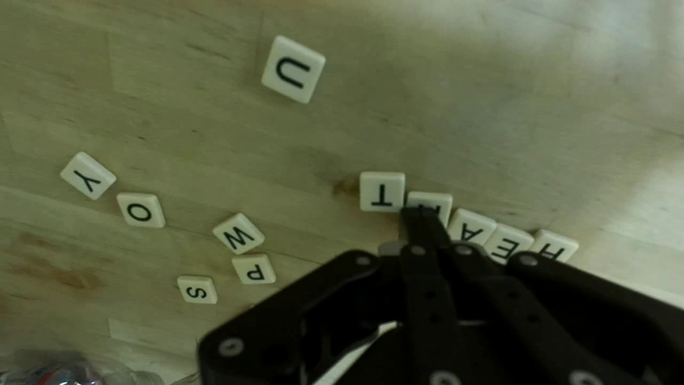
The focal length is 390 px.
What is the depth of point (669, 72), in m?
0.130
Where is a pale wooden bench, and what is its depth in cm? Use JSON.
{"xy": [176, 112], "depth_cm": 16.0}
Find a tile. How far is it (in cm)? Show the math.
Pixel: (471, 225)
Opposite edges: (450, 221), (491, 235)
Size in pixels = √((491 − 450)² + (235 − 221)²) = 43 px
True size ≈ 2.0 cm
Depth = focal length × true size ÷ size in pixels = 390 × 2.0 ÷ 43 = 18.1 cm
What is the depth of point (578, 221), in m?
0.168
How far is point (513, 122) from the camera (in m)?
0.146
